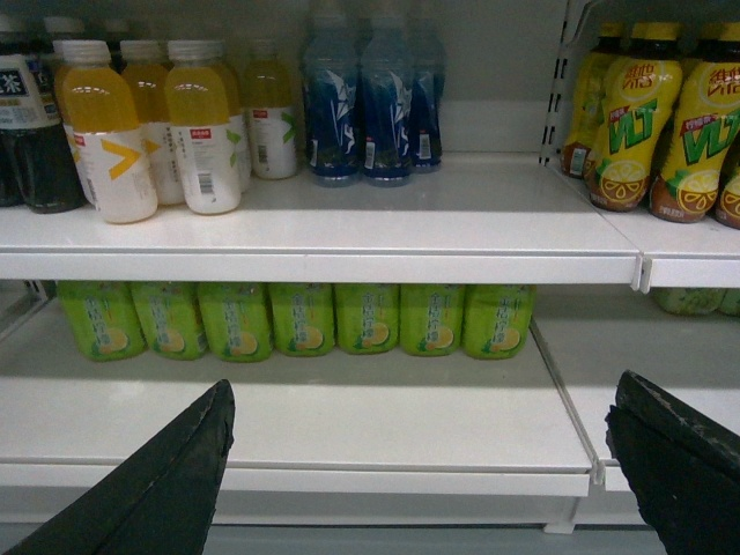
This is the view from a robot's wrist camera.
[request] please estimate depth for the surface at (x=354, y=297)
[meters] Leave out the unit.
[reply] 0.682
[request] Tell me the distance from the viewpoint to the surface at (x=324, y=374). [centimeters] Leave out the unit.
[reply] 70.3
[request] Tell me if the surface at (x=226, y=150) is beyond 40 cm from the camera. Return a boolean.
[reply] True
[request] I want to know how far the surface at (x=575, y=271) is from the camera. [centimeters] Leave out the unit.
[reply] 47.8
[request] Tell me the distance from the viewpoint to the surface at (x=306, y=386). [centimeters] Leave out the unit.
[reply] 67.8
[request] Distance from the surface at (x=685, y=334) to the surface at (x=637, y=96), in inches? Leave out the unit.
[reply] 18.5
